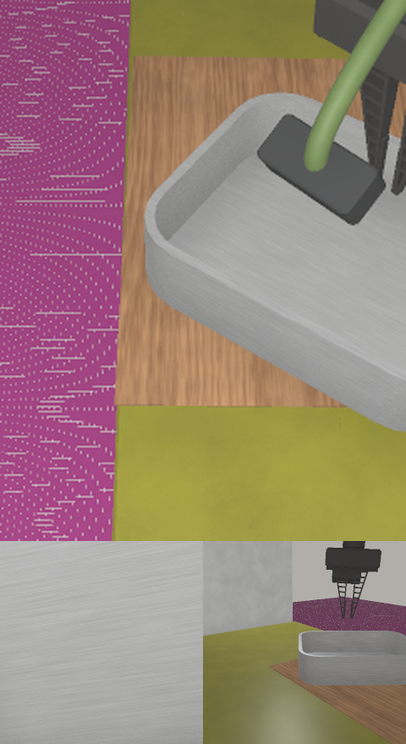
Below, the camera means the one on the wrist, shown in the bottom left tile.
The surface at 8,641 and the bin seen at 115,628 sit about 5.7 cm from each other.
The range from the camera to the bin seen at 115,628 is 20.3 cm.
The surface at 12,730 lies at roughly 23.4 cm from the camera.
